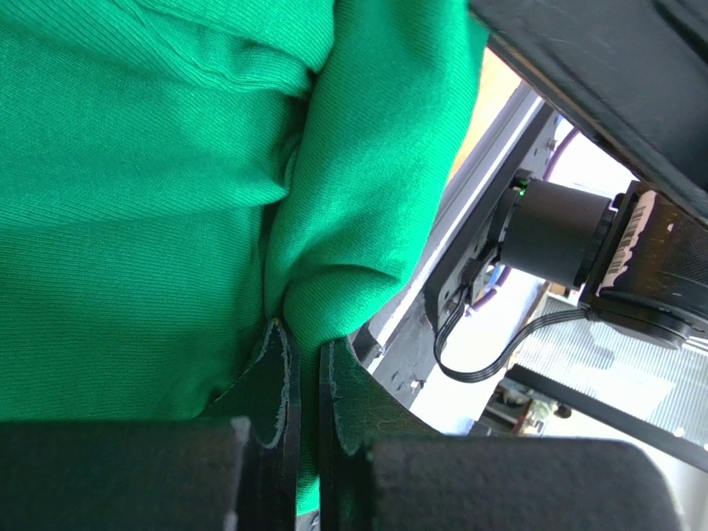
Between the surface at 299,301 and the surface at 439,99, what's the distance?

6.2 cm.

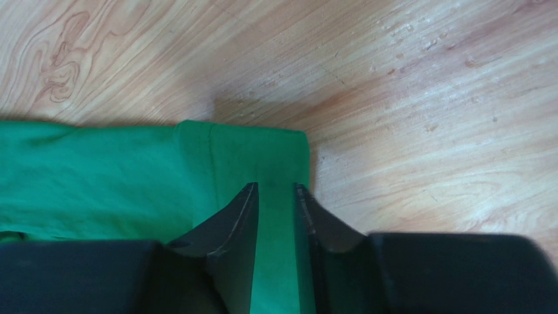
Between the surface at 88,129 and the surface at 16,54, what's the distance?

7.0 cm.

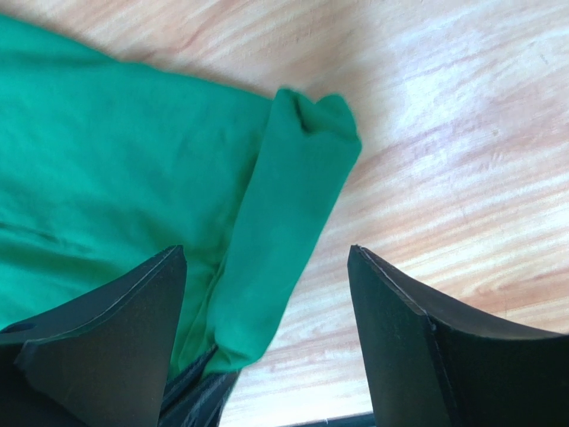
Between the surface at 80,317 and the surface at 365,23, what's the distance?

15.1 cm.

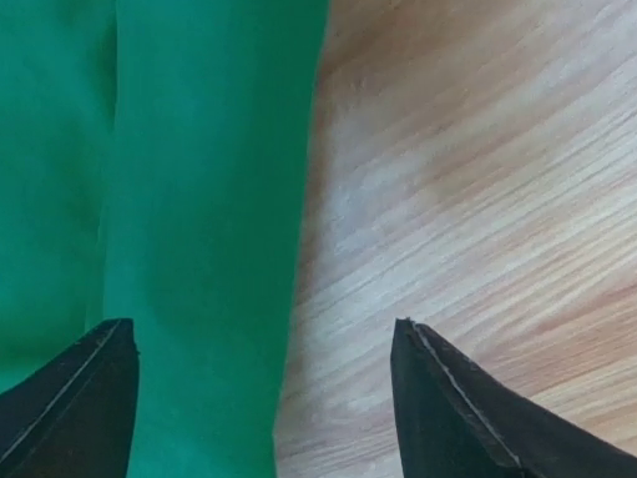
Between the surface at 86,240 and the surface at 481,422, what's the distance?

12.5 cm.

